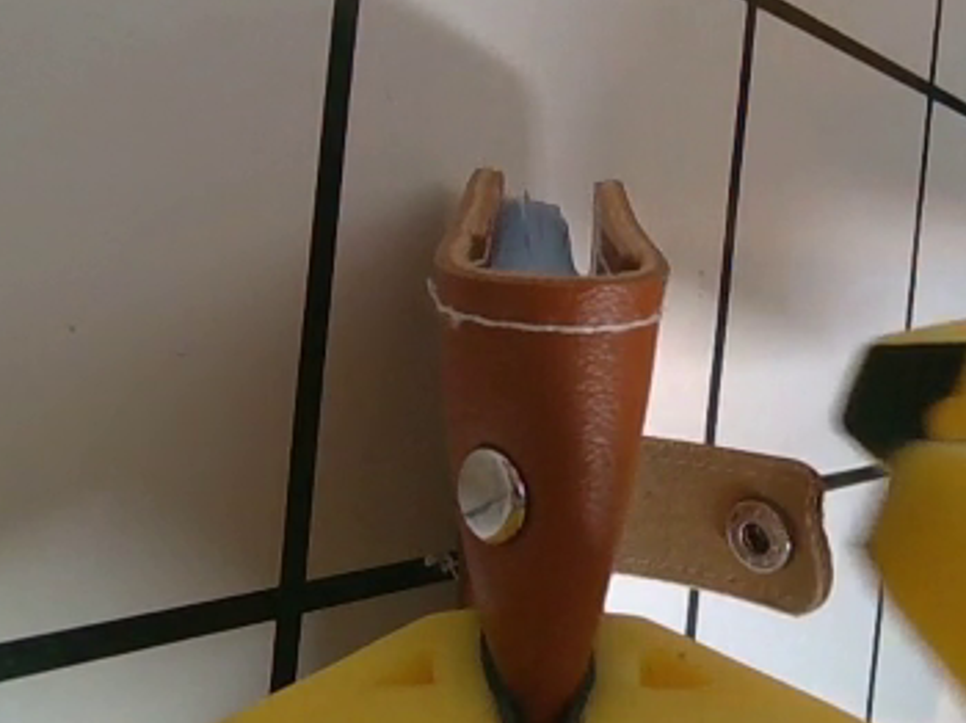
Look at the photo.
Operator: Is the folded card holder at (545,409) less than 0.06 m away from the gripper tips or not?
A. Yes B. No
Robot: A
